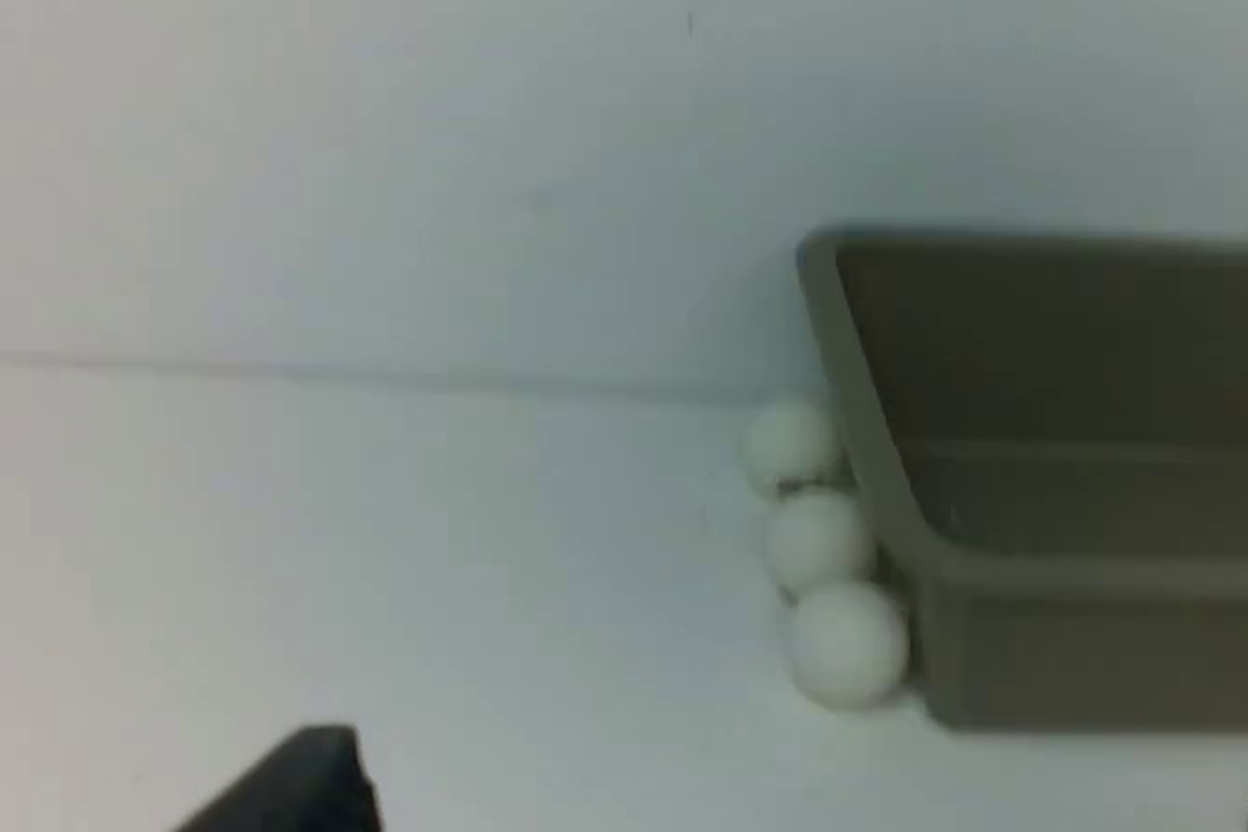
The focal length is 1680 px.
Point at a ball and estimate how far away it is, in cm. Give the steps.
Position in the image: (845, 640)
Endpoints: (848, 582), (848, 709)
Size in pixels = 709 − 582 = 127 px
Real size ≈ 3.9 cm
Depth = focal length × real size / size in pixels = 1680 × 3.9 / 127 = 51.6 cm
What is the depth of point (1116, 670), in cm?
50.7
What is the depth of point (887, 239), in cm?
62.8
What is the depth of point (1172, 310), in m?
0.658
